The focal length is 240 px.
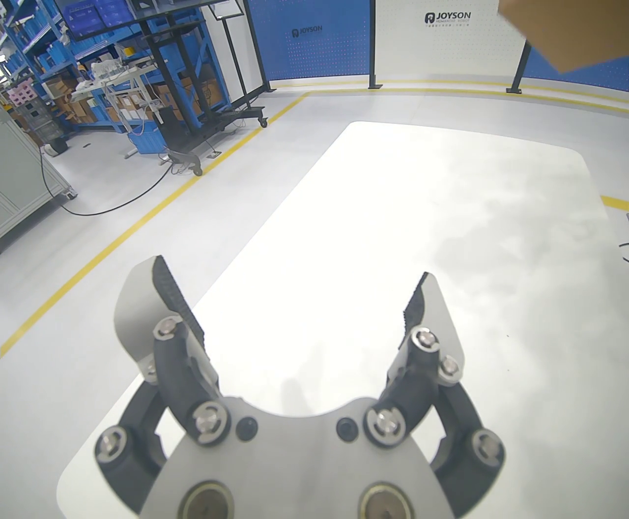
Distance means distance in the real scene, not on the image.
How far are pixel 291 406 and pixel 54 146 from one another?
4.88m

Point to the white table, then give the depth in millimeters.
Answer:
[418, 205], 457 millimeters

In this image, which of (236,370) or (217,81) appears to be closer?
(236,370)

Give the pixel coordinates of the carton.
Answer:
(565, 28)

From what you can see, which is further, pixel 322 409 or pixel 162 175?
pixel 162 175

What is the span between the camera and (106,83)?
1671 mm

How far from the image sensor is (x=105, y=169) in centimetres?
246.3

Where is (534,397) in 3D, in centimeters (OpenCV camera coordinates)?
(26.0, 14.8, 23.8)

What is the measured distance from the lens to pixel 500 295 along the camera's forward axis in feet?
1.05

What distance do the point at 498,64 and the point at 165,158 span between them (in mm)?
3343

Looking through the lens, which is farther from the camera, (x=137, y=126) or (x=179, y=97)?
(x=137, y=126)

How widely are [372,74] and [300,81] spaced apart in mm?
1006

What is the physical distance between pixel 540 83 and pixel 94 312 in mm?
4014

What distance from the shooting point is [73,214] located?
1.94 metres

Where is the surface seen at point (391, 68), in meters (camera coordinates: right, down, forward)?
(1.012, -2.168, 2.492)

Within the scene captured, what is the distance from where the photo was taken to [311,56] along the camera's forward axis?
276.3 cm

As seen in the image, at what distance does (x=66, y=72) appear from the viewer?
313.3 cm

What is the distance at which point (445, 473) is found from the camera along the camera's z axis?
0.199ft

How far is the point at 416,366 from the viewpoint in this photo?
0.08 m
